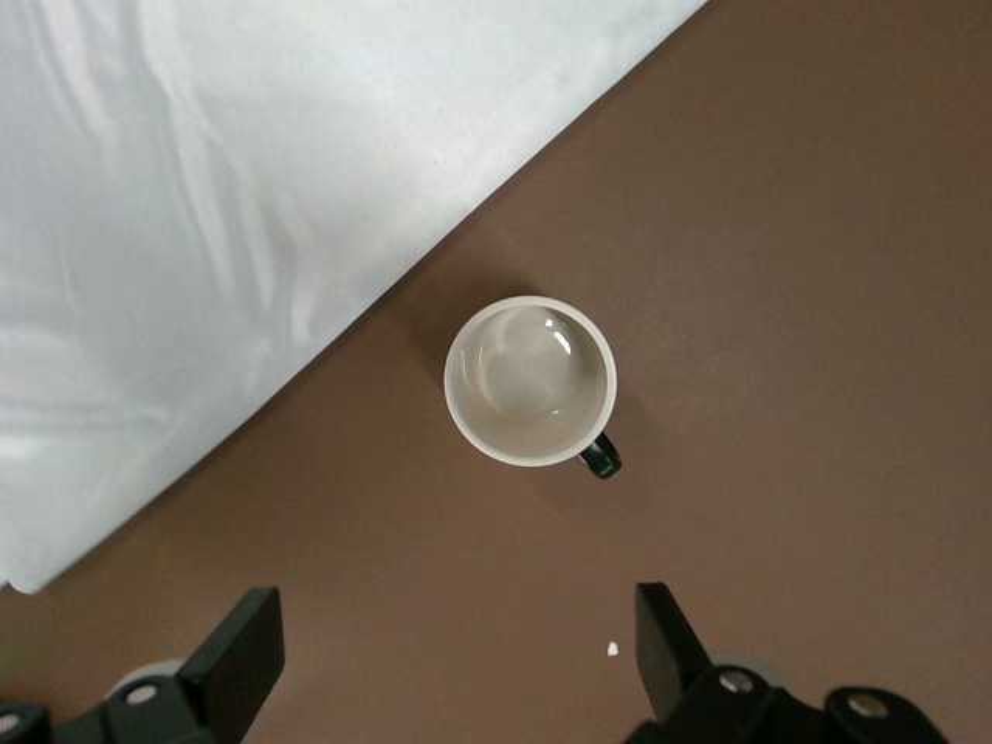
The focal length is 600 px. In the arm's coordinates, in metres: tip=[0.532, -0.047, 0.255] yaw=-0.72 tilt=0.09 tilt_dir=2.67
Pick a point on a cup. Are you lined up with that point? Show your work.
Cup: pixel (532, 368)
Going straight down, the gripper lands at: (514, 409)
Offset right in the image ≈ 0.012 m
Offset up in the image ≈ 0.028 m
Image right, in the arm's axes = (cos(yaw), sin(yaw)) = (cos(-0.72), sin(-0.72)) = (0.752, -0.659)
Image up, in the arm's axes = (-sin(yaw), cos(yaw)) = (0.659, 0.752)
Move = offset right × image right + offset up × image up = 0.012 × (0.752, -0.659) + 0.028 × (0.659, 0.752) = (0.027, 0.013) m
Goal = tip + move = (0.532, -0.047) + (0.027, 0.013) = (0.559, -0.034) m
Length of the move = √(0.027² + 0.013²) = 0.030 m
Lined up (within 0.02 m)? 0.030 ≥ 0.02, so no
